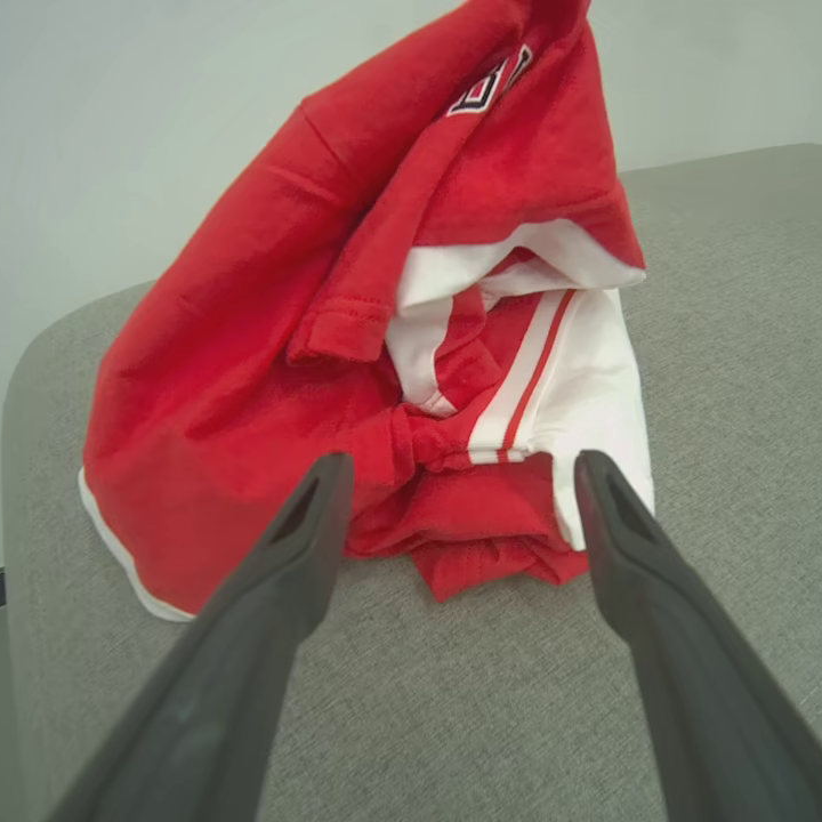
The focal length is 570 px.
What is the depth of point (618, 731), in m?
0.167
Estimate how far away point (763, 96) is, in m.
0.711
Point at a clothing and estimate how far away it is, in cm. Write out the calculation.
Location: (376, 321)
Edges: (339, 80), (375, 554)
Size in the image = √((375 - 339)² + (554 - 80)²) = 475 px
True size ≈ 13.6 cm
Distance = focal length · true size / size in the image = 570 · 13.6 / 475 = 16.3 cm
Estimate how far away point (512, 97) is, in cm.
15.0
